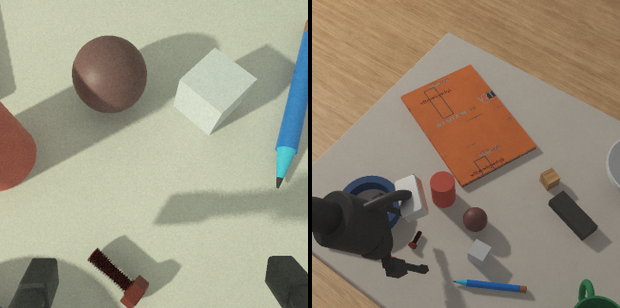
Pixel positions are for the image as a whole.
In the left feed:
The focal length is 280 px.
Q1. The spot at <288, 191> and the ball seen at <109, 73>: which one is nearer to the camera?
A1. the ball seen at <109, 73>

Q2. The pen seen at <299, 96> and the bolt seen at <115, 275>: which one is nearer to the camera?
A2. the bolt

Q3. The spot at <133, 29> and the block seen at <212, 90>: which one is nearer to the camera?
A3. the block seen at <212, 90>

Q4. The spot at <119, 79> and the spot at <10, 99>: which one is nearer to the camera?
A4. the spot at <119, 79>

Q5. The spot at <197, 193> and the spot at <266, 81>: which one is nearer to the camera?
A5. the spot at <197, 193>

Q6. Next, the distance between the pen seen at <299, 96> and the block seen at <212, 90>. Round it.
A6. 2 in

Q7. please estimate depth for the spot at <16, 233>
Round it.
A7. 6 in

